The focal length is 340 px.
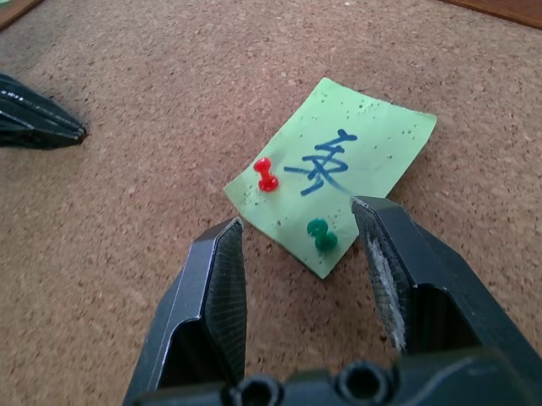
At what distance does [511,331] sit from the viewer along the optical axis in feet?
0.198

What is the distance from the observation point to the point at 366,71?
0.154m

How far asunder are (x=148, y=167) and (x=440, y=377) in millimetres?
134

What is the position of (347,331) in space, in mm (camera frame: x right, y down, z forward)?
(26, 41, 107)

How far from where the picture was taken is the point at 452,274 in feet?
0.218

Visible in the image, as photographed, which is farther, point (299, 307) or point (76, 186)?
point (76, 186)

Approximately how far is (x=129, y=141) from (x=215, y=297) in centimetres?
11.3

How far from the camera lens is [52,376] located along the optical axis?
115 mm

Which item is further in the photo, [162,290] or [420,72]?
[420,72]

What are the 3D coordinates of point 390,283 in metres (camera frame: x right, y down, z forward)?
(0.028, 0.018, 0.076)

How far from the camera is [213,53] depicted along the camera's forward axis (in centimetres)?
17.5

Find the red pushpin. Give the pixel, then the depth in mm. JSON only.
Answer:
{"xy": [266, 175], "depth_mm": 132}

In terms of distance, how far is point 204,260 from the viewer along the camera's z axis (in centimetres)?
8.3

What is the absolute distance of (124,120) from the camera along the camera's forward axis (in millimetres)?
165

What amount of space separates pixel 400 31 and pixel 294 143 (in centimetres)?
8.2

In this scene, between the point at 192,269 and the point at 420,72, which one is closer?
the point at 192,269

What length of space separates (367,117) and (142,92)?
0.113 meters

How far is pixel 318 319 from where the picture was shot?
11.0 centimetres
